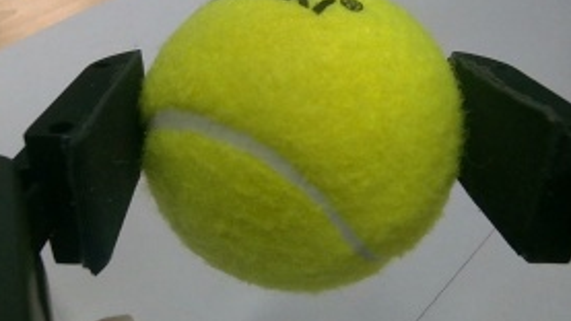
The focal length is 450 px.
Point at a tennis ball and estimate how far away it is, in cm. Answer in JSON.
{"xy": [304, 130], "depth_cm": 7.6}
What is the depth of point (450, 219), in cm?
24.5
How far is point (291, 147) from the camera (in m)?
0.077
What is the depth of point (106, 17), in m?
0.328
